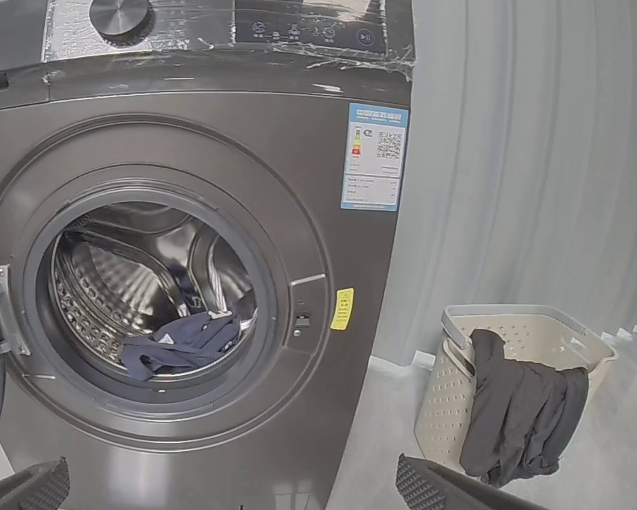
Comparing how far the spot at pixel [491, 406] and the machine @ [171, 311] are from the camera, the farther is the machine @ [171, 311].
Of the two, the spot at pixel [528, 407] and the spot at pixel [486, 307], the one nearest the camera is the spot at pixel [528, 407].
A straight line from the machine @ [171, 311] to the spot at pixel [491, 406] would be 64.9cm long.
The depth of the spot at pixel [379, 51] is 34.2cm.
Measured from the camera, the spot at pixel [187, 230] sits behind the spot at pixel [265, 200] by 24.9cm.
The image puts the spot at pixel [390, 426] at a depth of 89.9cm.
